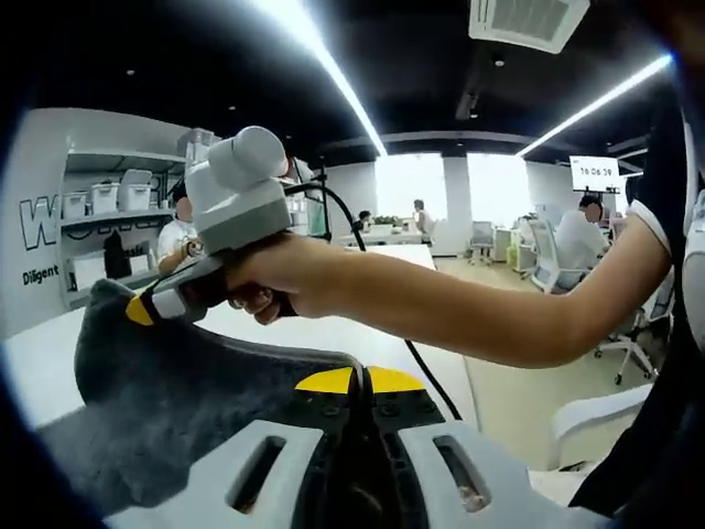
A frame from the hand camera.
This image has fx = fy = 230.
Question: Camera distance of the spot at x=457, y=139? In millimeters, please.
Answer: It's 4607 millimeters away.

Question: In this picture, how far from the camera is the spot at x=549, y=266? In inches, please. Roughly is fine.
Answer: Roughly 50 inches.

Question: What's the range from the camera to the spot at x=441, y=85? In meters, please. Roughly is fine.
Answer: Estimated at 2.67 meters.

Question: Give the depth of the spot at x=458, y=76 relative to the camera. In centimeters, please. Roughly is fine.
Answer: 235 centimeters from the camera.

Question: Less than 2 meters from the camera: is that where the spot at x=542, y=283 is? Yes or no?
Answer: Yes.

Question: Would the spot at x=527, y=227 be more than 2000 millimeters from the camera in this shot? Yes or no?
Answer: Yes.

